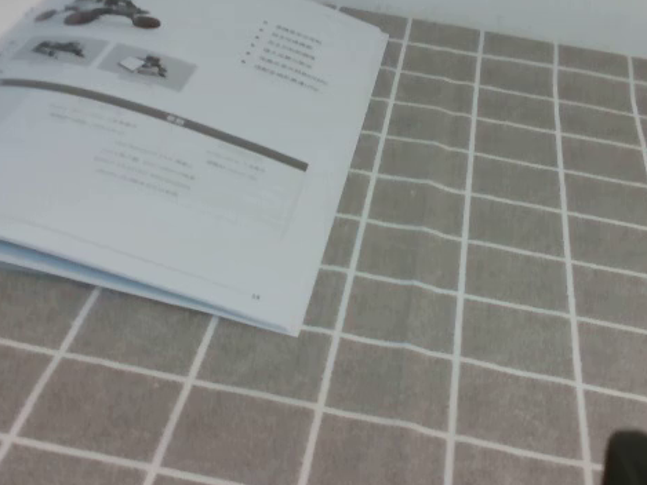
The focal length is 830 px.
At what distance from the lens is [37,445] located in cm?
27.7

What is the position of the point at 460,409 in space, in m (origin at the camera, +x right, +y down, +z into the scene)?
(0.052, 0.064, 0.314)

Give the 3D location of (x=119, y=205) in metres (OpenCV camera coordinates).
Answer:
(-0.089, -0.016, 0.363)

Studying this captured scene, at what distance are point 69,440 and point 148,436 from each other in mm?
26

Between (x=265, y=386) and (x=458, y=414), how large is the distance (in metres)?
0.074

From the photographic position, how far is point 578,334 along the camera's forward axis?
354 mm

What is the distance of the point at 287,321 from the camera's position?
33.5 cm

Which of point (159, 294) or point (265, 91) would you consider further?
point (265, 91)

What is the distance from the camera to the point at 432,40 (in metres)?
0.550

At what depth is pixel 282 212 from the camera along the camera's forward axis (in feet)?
1.265

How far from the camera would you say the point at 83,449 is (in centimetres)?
27.8

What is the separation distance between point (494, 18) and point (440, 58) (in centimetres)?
6.2

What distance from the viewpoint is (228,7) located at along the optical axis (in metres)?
0.528

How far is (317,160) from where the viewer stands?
0.424 m

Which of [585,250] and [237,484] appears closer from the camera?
[237,484]

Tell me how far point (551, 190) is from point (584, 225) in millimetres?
29

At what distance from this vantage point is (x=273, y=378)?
31.3 cm

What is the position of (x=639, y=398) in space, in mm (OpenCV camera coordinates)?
(125, 62, 329)

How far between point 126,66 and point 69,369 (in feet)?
0.678
